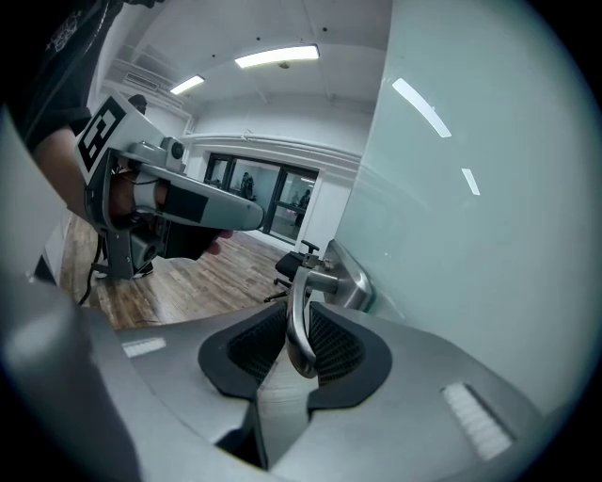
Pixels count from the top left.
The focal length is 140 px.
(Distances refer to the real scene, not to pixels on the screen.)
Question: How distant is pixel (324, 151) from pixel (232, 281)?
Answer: Approx. 2.22 m

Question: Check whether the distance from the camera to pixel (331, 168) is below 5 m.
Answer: Yes

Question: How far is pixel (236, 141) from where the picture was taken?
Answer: Approx. 2.40 m

